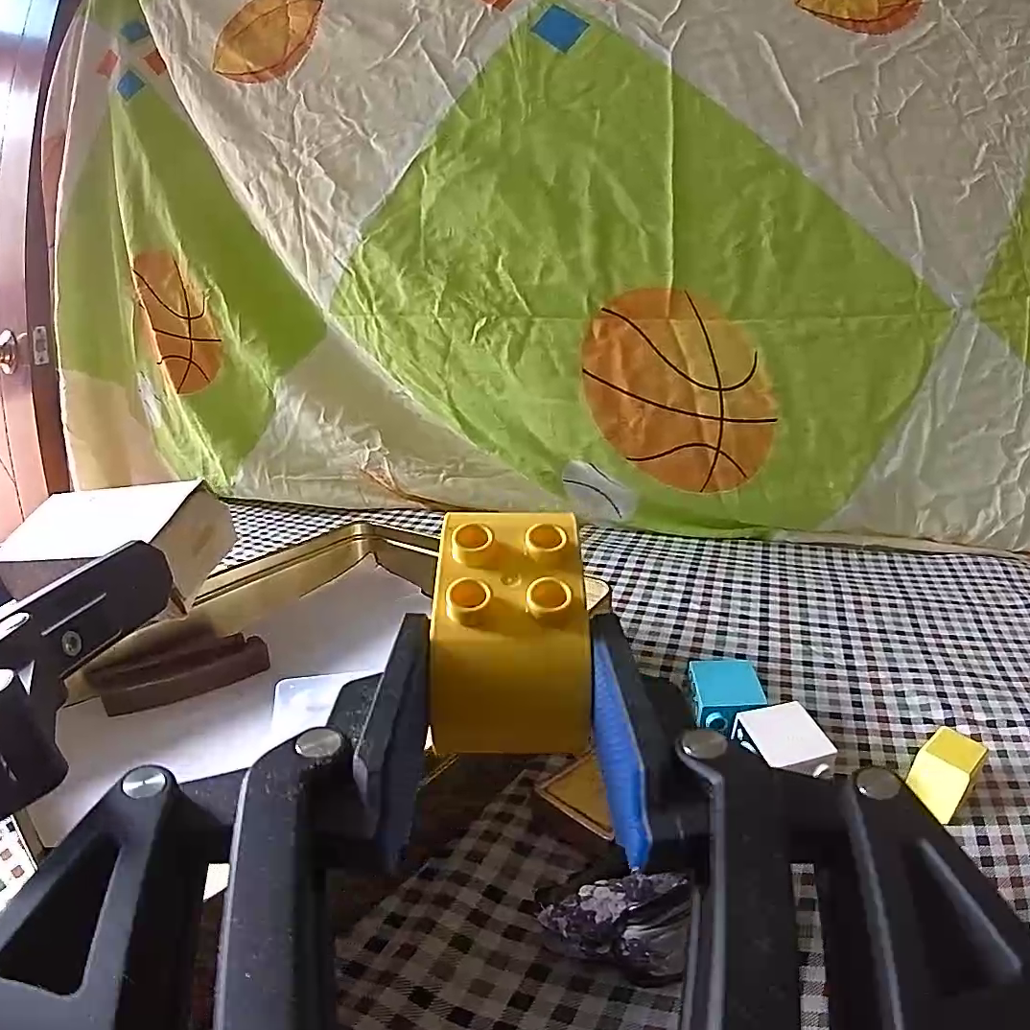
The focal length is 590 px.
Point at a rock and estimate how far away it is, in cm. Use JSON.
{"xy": [624, 922], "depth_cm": 13.3}
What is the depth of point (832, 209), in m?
0.366
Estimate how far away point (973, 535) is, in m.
0.391
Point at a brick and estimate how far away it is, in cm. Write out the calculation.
Pixel: (506, 643)
Edge pixels: (430, 632), (589, 634)
Size in pixels = sqrt((589 - 430)^2 + (634 - 632)^2) = 159 px
Actual size: about 3.1 cm
Distance from the camera = focal length * actual size / size in pixels = 590 * 3.1 / 159 = 11.5 cm
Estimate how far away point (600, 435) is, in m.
0.465
